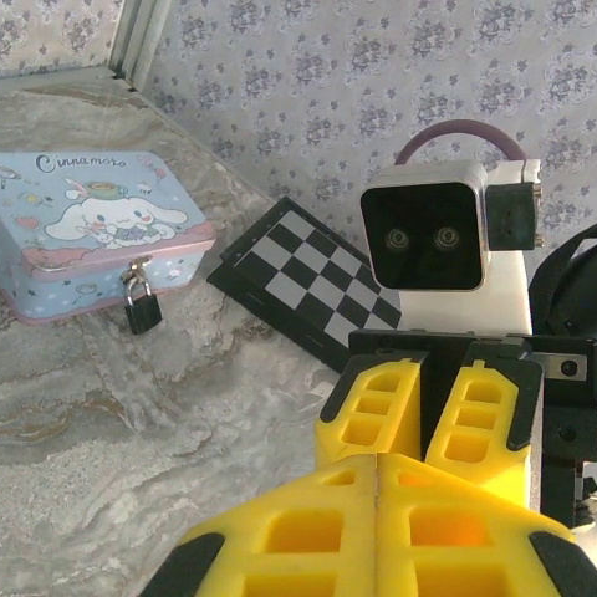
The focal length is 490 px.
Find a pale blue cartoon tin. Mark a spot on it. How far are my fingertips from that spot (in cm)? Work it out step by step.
Where the fingertips would meet: pixel (373, 482), depth ≈ 9.3 cm
Pale blue cartoon tin: pixel (57, 223), depth ≈ 39.2 cm
Ahead = object depth − fingertip depth = 39.2 − 9.3 = 29.9 cm
Right of the fingertips ≈ -25.2 cm
Down from the fingertips ≈ -9.7 cm
Straight-line distance = √(ahead² + right² + down²) = √(29.9² + (-25.2)² + (-9.7)²) = 40.3 cm
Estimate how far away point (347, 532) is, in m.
0.06
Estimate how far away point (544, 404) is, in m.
0.18
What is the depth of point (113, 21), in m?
0.69
